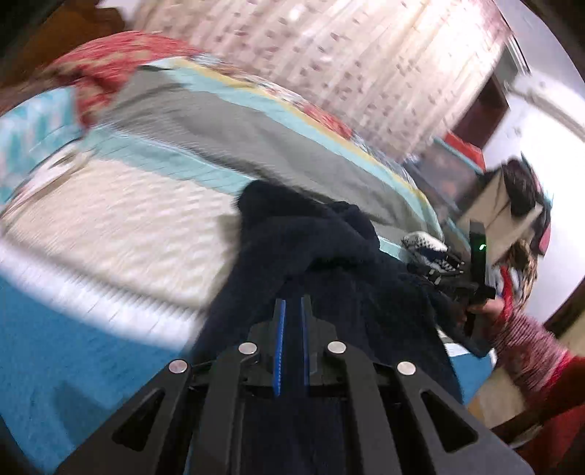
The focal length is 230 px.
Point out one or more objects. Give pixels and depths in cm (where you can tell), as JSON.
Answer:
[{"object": "black-and-white cloth", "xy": [431, 249], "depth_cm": 60.7}, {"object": "large dark navy fleece garment", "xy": [329, 256]}, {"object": "patterned curtain", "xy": [366, 62], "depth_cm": 94.6}, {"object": "bed cover", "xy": [109, 227], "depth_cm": 24.8}]

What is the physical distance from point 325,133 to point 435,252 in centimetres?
53.0

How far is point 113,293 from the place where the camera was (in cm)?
19.7

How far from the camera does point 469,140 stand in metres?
1.32

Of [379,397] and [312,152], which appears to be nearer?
[379,397]

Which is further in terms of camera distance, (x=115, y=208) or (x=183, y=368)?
(x=115, y=208)

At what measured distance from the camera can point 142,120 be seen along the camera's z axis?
0.39m

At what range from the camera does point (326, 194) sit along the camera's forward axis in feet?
2.10

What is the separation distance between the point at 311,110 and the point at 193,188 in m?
0.55

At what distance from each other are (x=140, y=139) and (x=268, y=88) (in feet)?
1.49

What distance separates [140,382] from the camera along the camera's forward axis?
151 mm

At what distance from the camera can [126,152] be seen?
36.4cm

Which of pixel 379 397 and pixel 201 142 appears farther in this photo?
pixel 201 142

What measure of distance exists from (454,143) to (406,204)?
3.229 ft

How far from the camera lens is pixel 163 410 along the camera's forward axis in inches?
1.71

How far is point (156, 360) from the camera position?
177 mm

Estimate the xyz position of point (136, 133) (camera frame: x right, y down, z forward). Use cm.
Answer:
(-36.8, -26.7, 38.3)

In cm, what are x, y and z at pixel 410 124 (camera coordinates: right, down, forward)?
(83.8, -87.9, 126.6)
